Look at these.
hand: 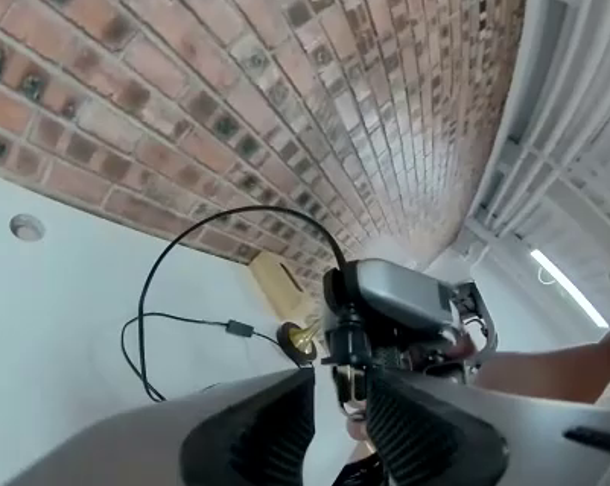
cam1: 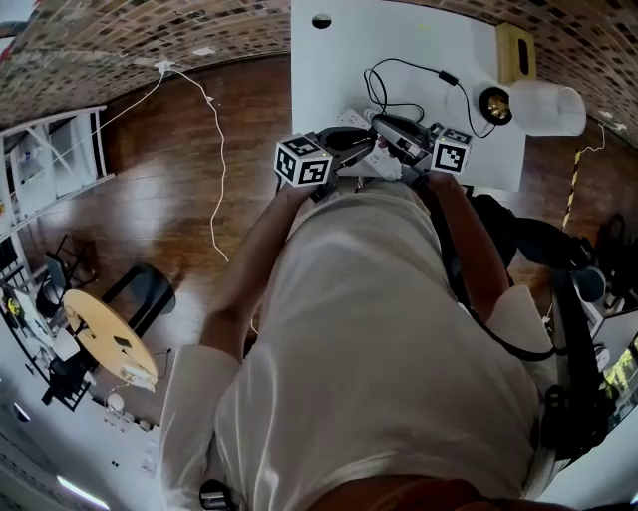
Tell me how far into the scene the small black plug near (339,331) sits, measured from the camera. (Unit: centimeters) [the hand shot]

10.0

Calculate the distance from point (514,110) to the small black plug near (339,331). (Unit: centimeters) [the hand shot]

204.3

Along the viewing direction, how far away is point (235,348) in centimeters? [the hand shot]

41.7

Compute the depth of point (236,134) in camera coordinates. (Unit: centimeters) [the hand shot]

45.6

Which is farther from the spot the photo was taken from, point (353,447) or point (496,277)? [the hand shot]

point (496,277)

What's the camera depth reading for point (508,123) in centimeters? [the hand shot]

121.8

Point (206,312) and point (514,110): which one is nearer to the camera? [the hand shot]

point (206,312)

